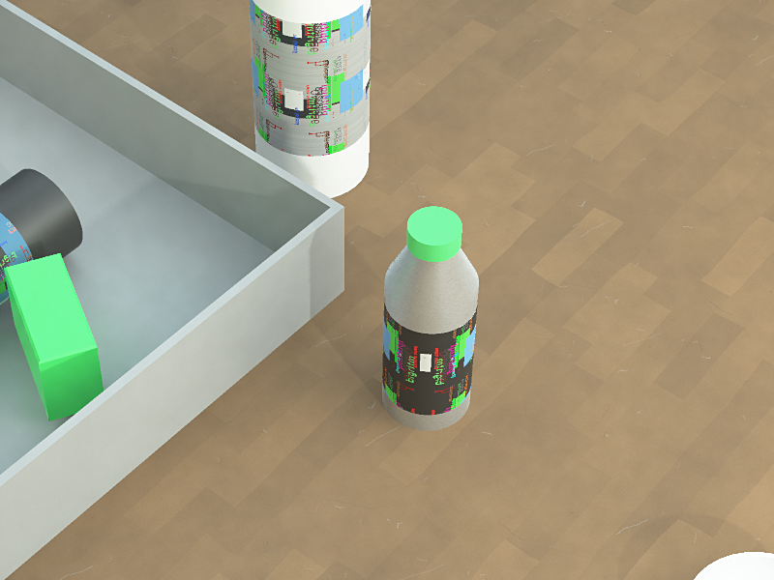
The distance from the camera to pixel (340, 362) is 1.14 m.
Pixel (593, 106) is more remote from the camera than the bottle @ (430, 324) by 0.27 m.
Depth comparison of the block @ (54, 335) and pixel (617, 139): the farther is pixel (617, 139).
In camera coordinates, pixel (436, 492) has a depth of 1.08 m.
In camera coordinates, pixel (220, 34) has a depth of 1.35 m.
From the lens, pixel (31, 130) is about 1.27 m away.
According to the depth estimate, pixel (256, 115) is 1.21 m from the camera.
